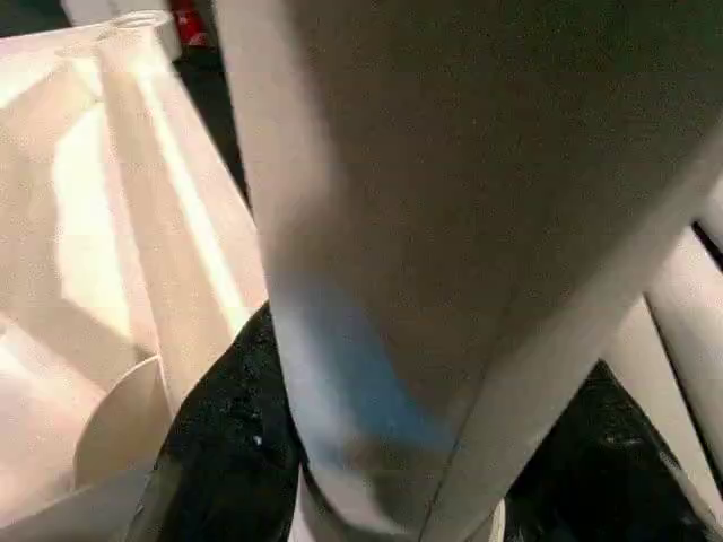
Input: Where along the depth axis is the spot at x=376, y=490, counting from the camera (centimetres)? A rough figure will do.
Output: About 7 cm
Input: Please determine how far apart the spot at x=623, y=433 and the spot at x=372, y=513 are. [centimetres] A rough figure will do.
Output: About 4 cm
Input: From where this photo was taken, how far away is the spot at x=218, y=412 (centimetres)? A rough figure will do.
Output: About 7 cm
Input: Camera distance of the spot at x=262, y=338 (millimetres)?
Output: About 79 mm
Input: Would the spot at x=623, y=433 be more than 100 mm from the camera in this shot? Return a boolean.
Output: False
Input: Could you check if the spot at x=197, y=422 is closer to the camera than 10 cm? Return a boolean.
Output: True
